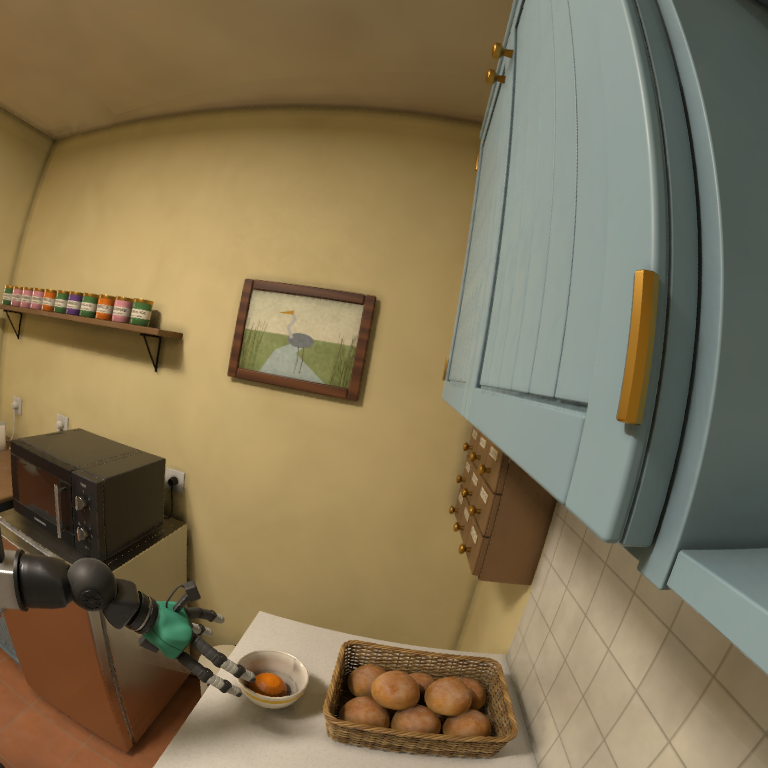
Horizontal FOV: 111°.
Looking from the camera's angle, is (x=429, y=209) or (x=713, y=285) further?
(x=429, y=209)

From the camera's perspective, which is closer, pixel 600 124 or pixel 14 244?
pixel 600 124

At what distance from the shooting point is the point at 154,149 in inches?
51.64

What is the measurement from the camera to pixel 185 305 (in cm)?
131.1

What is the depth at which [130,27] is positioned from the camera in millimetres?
714

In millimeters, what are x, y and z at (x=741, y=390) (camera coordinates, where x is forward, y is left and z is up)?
(82, -103, -2)

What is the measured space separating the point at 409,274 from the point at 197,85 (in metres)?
1.127

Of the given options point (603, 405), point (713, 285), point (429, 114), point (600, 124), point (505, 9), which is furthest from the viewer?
point (429, 114)

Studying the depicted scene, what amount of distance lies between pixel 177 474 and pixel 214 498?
0.172m

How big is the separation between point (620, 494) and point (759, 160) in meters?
0.128

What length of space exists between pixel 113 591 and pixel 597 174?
0.619 meters

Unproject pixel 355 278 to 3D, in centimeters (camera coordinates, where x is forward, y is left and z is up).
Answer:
(126.2, 9.3, 34.3)

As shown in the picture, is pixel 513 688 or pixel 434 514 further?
pixel 434 514

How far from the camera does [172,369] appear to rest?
52.00 inches

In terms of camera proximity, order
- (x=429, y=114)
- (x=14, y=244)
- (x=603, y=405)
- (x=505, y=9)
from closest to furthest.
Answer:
(x=603, y=405) → (x=505, y=9) → (x=429, y=114) → (x=14, y=244)

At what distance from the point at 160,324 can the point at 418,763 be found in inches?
59.79

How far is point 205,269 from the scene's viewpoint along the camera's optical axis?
130.2cm

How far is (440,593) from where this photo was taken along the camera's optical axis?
1.269m

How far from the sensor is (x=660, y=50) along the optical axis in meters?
0.088

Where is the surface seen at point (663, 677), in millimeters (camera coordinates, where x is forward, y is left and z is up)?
(290, -325, -341)

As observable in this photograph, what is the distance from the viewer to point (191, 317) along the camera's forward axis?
51.57 inches

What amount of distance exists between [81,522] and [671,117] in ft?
4.366

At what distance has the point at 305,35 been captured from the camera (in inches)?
33.57
